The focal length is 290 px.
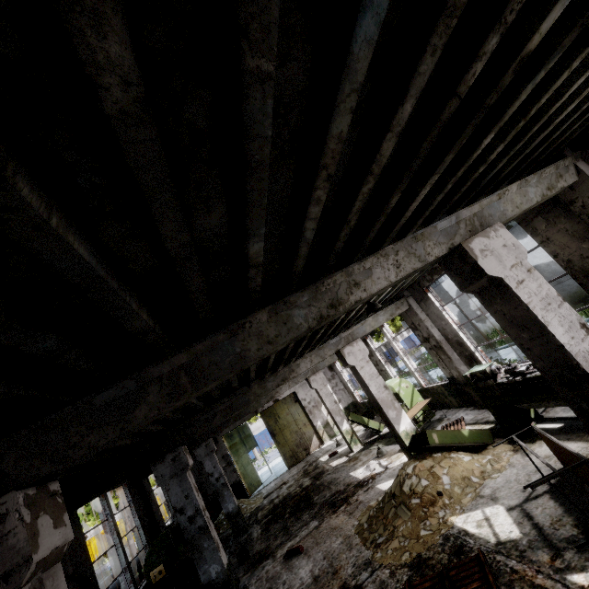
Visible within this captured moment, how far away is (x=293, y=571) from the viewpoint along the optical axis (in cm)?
721

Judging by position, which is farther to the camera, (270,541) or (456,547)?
(270,541)

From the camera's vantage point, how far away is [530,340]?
382 cm

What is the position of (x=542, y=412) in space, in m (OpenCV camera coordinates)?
(6.10, 2.91, 7.25)

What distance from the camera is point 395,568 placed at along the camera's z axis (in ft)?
17.4

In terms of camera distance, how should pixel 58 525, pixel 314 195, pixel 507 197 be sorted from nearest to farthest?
1. pixel 314 195
2. pixel 58 525
3. pixel 507 197

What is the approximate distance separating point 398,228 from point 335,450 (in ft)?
50.7

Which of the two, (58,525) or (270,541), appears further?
(270,541)

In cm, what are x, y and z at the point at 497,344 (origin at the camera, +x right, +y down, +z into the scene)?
(1141, 282, 1656)

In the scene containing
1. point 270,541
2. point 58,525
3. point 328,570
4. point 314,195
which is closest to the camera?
point 314,195

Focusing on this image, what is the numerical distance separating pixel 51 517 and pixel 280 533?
9774 mm

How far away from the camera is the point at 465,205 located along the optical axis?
16.1 feet

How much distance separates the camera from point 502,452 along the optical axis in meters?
6.68

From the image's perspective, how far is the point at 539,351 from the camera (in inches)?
149

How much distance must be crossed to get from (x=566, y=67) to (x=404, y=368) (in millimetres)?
32403

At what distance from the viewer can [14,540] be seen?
218 cm

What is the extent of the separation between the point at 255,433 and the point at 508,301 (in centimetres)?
4525

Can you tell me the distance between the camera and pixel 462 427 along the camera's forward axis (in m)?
8.92

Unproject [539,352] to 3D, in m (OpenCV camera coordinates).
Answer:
(3.16, 0.75, 3.79)

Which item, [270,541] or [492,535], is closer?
[492,535]

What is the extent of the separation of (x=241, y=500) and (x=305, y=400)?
6.79 metres

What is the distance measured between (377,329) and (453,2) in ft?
189

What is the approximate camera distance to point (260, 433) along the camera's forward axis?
37188 millimetres
